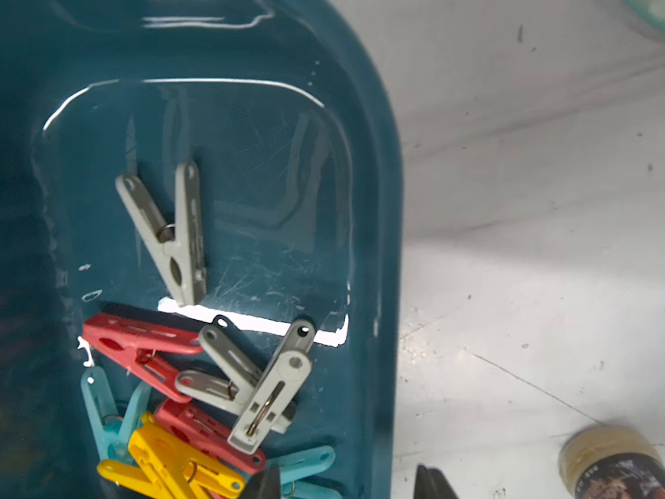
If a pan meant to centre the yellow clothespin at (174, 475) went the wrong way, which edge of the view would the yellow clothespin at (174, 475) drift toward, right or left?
left
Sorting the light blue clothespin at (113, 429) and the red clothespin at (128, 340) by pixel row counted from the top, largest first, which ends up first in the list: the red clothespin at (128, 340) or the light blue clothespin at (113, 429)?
the light blue clothespin
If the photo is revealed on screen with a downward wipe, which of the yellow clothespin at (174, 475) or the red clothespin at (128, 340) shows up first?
the red clothespin
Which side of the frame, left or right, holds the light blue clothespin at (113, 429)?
left
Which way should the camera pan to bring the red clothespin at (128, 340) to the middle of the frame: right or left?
left
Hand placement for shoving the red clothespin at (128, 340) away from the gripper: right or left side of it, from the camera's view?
right
